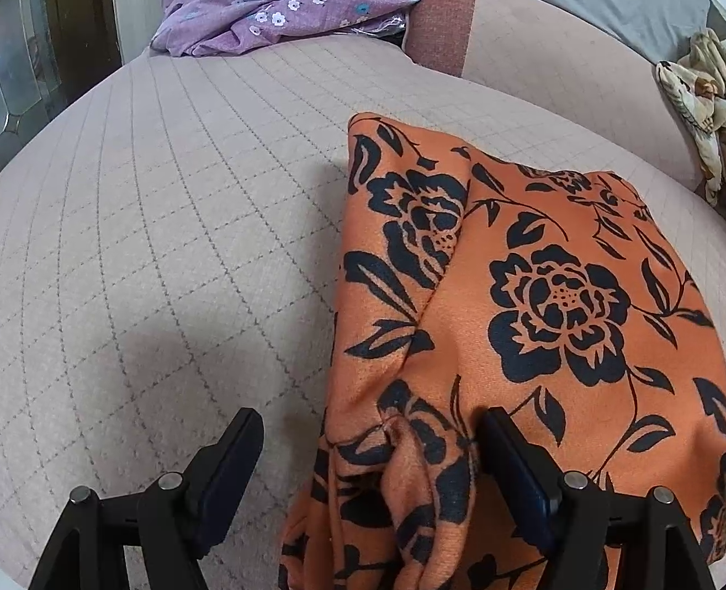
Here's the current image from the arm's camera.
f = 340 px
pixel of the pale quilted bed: 148,251
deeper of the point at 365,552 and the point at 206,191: point at 206,191
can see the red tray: Nope
